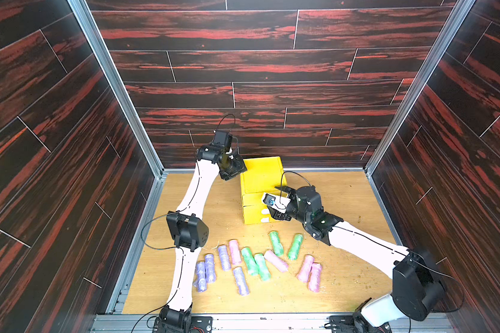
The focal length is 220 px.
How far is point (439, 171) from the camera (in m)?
0.79
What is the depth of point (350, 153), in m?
1.18
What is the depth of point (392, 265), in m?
0.46
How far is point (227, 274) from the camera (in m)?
0.87
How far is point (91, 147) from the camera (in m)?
0.76
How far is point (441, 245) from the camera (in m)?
0.78
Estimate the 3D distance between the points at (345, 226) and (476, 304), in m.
0.50
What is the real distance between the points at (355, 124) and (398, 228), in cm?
52.7
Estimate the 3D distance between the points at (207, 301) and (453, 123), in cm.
105.8
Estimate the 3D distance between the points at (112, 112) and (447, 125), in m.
1.23
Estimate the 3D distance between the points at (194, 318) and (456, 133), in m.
1.07
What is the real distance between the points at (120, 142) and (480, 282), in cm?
134.7
